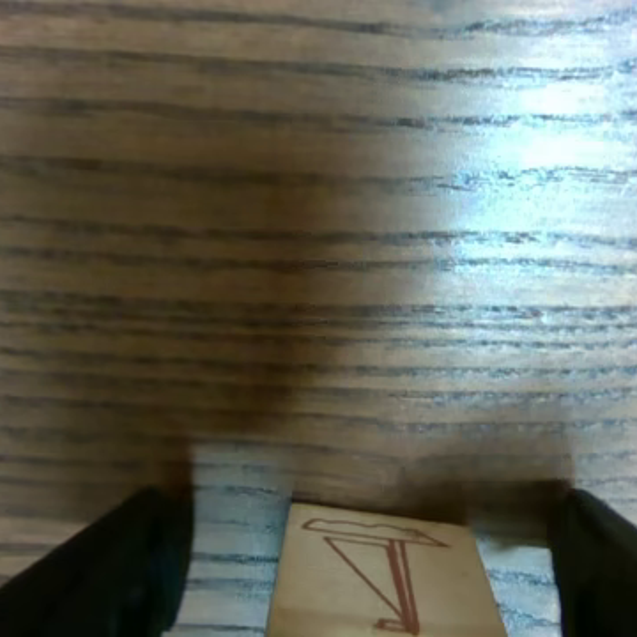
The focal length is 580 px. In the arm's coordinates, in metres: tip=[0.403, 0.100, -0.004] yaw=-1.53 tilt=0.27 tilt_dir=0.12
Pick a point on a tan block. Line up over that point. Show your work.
Tan block: pixel (381, 575)
Where the gripper would land: (344, 523)
Gap right in the image ≈ 0.005 m
Gap up in the image ≈ 0.001 m
Image right, in the arm's axes = (cos(yaw), sin(yaw)) = (cos(-1.53), sin(-1.53)) = (0.041, -0.999)
Image up, in the arm's axes = (-sin(yaw), cos(yaw)) = (0.999, 0.041)
Move = gap right × image right + gap up × image up = 0.005 × (0.041, -0.999) + 0.001 × (0.999, 0.041) = (0.001, -0.005) m
New position = tip + move = (0.403, 0.100) + (0.001, -0.005) = (0.404, 0.095) m
Distance to move = √(0.001² + (-0.005)²) = 0.005 m
Already lined up (within 0.02 m)? 0.005 < 0.02, so yes
